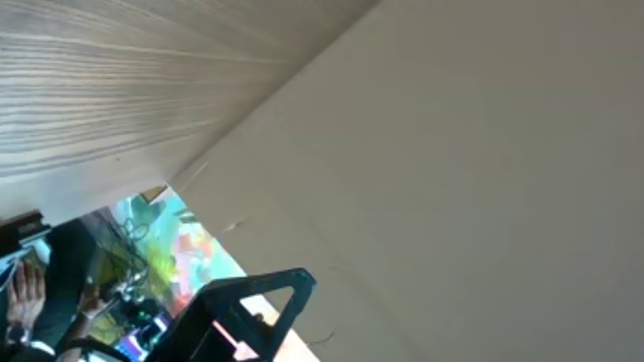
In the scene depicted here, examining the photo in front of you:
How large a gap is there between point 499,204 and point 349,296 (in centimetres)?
23.9

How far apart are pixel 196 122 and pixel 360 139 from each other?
0.262 m

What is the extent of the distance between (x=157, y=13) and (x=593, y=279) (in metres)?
0.685

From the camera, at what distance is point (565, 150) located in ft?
2.652

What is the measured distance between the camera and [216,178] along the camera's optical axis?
0.885 m

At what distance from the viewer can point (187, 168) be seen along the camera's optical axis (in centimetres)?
89.9

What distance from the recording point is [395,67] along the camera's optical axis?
834 millimetres

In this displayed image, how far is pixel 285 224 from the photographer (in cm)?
87.8

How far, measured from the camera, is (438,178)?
33.00 inches

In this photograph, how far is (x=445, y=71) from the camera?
825 mm

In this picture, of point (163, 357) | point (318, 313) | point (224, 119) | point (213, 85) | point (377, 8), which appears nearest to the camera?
point (163, 357)

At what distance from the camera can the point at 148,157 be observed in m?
0.665

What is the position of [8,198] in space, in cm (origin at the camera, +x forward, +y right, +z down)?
(44.0, -24.6, 1.3)

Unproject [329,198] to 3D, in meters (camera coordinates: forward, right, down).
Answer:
(0.865, 0.008, 0.026)

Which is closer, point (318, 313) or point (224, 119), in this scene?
point (224, 119)

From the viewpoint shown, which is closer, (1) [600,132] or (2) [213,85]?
(2) [213,85]

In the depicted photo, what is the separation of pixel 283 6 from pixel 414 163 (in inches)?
14.74

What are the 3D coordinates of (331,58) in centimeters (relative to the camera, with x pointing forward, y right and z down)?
(84.6, 0.9, -16.7)

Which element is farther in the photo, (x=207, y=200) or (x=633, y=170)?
(x=207, y=200)

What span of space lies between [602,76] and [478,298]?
0.317m

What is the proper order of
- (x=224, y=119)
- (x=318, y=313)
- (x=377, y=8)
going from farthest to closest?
(x=318, y=313), (x=377, y=8), (x=224, y=119)

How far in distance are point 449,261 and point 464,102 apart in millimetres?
213

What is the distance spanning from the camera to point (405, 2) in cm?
82.6
